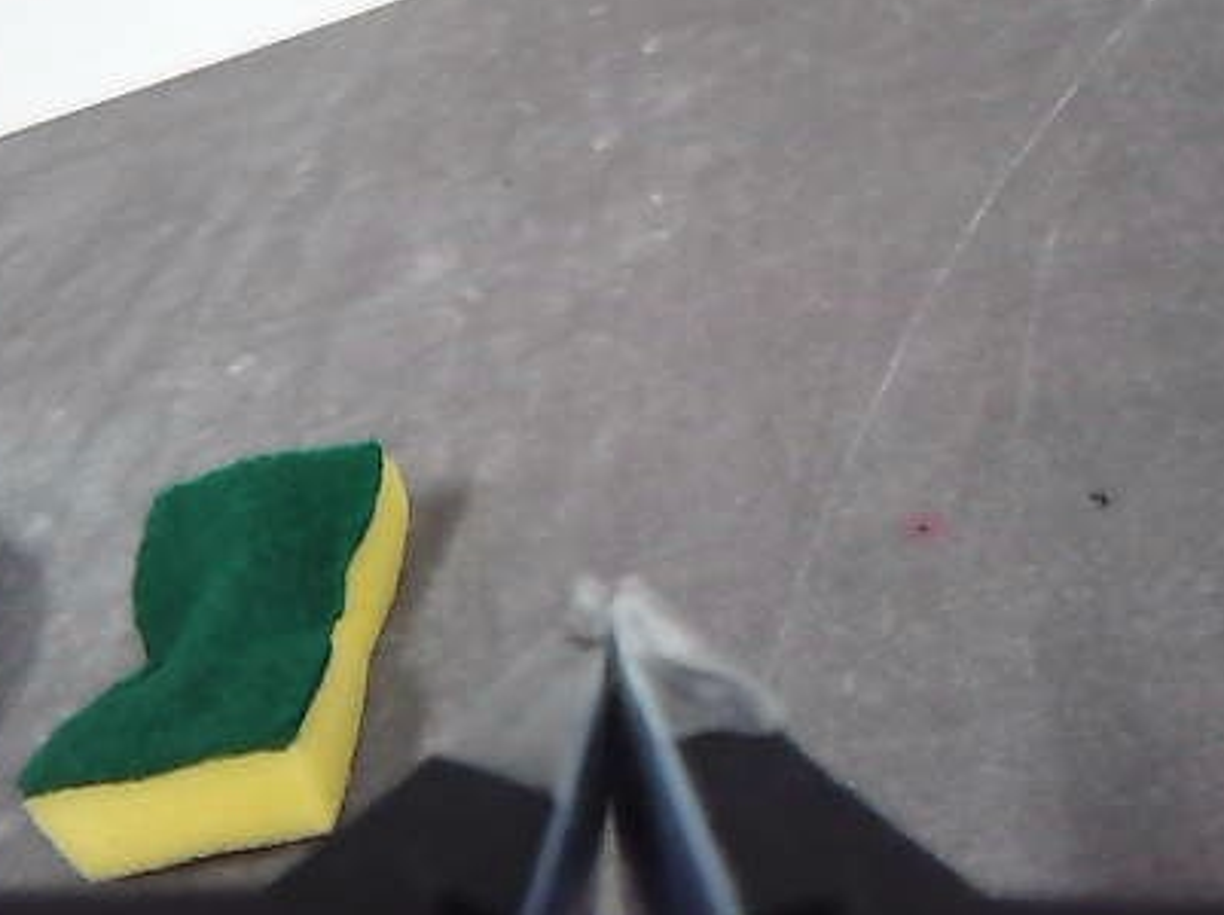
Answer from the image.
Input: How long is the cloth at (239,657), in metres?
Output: About 0.109 m.
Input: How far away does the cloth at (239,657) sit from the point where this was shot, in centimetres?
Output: About 29.1 cm.
